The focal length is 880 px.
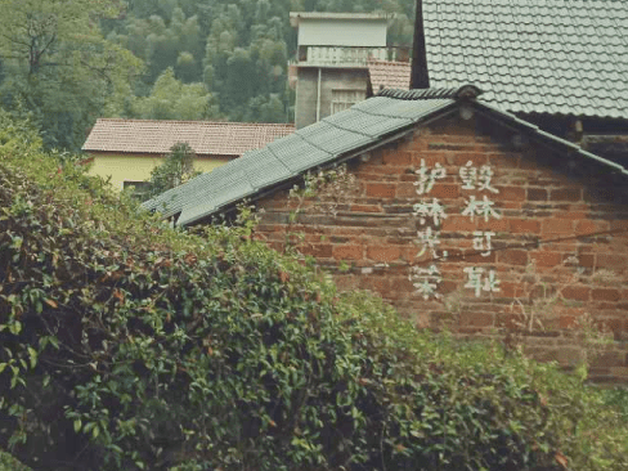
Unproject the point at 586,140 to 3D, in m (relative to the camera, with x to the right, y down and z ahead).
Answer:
(2.50, -0.90, 8.66)

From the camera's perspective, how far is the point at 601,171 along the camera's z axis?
7183 millimetres

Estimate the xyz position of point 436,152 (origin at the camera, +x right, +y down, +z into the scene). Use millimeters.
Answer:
(946, -662, 7117)

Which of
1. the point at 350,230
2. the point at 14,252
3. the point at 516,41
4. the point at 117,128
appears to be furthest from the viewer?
the point at 117,128

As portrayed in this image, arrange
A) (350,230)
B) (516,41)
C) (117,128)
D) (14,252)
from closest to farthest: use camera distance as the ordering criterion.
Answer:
(14,252)
(350,230)
(516,41)
(117,128)

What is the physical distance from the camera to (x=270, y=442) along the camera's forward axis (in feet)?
15.4

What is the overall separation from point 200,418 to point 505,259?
3.46 meters

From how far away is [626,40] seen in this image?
10120 mm

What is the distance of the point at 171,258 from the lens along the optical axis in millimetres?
4615

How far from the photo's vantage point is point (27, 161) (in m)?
4.82

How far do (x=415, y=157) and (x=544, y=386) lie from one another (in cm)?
240

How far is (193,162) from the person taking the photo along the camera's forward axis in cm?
3061

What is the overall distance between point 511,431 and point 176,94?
49718 mm

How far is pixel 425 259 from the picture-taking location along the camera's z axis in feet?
23.6

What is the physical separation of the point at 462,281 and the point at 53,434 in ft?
12.4

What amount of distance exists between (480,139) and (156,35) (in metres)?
55.5

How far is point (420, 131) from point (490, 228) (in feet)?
3.07

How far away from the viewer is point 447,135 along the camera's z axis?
279 inches

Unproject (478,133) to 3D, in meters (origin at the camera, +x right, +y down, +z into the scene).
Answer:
(1.26, -0.81, 7.13)

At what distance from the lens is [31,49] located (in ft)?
113

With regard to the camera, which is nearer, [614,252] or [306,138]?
[614,252]

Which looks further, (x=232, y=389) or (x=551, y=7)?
(x=551, y=7)

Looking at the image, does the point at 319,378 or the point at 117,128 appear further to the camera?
the point at 117,128
